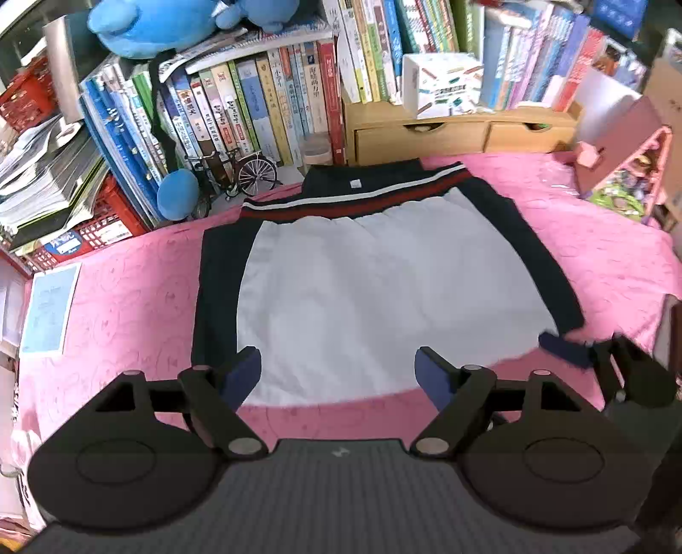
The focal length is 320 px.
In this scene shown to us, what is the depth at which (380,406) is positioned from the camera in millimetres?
310

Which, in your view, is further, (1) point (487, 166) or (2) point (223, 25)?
(1) point (487, 166)

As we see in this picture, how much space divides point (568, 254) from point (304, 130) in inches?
17.89

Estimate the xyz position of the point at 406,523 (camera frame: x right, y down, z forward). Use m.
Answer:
(0.011, 0.040, 0.039)

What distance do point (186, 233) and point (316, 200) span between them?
0.21m

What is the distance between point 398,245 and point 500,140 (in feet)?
1.02

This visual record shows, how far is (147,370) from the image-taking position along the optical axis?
34.4 cm

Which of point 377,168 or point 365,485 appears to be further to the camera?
point 377,168

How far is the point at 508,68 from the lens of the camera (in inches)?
15.07

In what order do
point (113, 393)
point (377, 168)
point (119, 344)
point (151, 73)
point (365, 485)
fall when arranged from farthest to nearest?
1. point (377, 168)
2. point (119, 344)
3. point (151, 73)
4. point (113, 393)
5. point (365, 485)

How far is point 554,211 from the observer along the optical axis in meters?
0.44

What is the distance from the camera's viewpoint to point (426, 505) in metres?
0.04

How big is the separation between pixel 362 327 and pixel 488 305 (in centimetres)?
15.3

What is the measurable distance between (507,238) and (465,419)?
36.8 centimetres

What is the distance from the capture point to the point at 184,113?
0.36 metres

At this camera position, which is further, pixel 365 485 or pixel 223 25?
pixel 223 25

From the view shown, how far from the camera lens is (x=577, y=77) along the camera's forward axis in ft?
1.30

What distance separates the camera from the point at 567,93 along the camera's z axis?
431 mm

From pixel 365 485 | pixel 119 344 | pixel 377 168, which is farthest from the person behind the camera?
pixel 377 168

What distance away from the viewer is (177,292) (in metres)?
0.40

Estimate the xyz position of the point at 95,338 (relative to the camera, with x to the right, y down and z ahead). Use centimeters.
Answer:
(-36.8, 9.1, 36.9)

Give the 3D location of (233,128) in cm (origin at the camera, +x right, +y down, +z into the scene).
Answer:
(-15.7, -22.1, 41.8)

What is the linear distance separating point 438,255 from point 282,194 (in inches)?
9.89
